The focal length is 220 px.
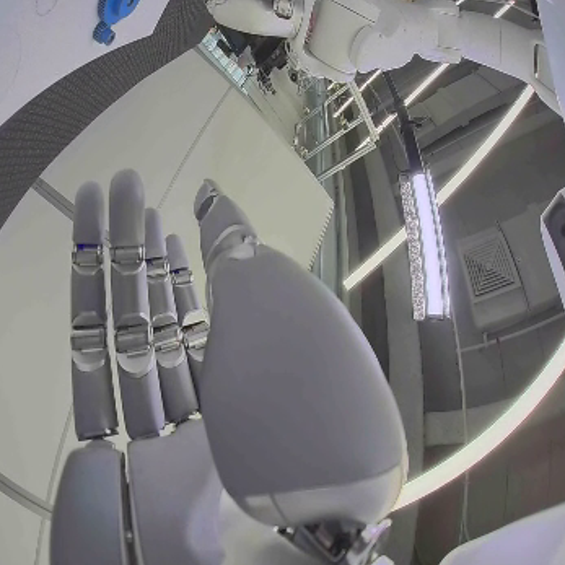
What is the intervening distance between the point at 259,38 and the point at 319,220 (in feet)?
4.131

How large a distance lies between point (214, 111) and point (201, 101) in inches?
3.59

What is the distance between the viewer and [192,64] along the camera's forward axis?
97.0 centimetres

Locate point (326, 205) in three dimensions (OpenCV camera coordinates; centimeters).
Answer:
(34.8, -46.8, 167.4)

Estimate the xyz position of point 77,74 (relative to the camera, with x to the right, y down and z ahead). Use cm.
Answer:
(-22.8, -20.4, 13.8)

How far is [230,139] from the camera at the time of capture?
119.6 cm

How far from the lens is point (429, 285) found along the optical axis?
1.932 feet

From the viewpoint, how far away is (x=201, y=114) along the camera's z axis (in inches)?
42.38

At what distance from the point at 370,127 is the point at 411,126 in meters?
0.801

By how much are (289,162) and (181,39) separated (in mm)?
1116

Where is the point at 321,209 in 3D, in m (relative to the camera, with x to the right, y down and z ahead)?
(0.305, -0.443, 1.659)

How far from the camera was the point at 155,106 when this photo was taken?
90.1cm

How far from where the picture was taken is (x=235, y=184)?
1.259 m

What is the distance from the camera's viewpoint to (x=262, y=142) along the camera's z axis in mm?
1310

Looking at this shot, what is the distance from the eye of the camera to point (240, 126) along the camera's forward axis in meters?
1.210

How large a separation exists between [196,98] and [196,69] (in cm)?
15.7

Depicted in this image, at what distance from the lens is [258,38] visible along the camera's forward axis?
4.282 feet
